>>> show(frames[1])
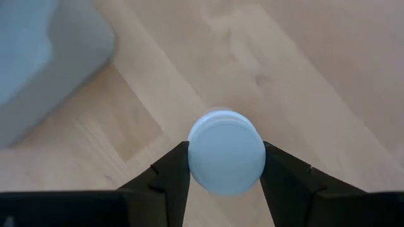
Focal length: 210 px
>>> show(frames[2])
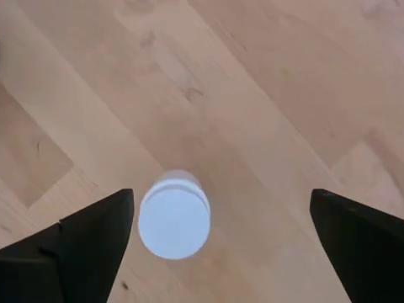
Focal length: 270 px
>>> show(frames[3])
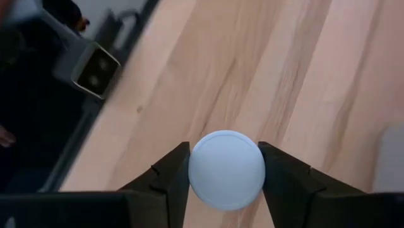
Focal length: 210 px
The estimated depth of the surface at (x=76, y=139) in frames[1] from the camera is twenty-one centimetres.
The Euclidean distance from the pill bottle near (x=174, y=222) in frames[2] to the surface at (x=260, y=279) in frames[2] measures twelve centimetres.
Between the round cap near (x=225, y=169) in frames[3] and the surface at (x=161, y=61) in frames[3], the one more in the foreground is the round cap near (x=225, y=169) in frames[3].
